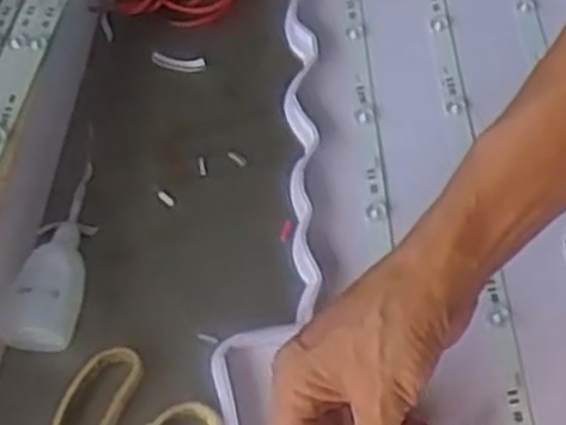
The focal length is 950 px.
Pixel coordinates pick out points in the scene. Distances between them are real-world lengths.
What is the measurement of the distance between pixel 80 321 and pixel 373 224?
186 mm

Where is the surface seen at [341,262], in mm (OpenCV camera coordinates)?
(36, 30, 577)

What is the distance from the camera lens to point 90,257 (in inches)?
24.04

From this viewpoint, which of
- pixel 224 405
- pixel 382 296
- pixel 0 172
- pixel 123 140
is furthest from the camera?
pixel 123 140

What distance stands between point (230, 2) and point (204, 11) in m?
0.021

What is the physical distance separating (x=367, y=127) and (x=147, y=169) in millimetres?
150

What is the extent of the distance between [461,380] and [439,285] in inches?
4.44

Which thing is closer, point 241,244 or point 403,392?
point 403,392

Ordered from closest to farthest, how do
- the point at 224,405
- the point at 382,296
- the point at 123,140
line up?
the point at 382,296
the point at 224,405
the point at 123,140

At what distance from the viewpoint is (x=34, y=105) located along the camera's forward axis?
2.037ft

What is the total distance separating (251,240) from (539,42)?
0.244 m

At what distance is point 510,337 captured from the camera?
0.532 meters

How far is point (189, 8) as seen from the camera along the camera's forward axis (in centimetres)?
72.2

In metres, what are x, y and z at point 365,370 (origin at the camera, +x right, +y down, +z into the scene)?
(0.037, 0.071, 0.433)

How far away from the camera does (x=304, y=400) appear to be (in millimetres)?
454

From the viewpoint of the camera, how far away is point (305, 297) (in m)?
0.563

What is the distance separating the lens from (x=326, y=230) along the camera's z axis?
0.578 metres

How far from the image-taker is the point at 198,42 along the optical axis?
0.701 metres

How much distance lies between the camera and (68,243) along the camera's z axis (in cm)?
60.2

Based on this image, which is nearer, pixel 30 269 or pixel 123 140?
pixel 30 269

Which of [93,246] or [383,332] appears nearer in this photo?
[383,332]

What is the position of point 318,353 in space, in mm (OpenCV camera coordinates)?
(17, 65, 445)

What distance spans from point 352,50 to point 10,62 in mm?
232
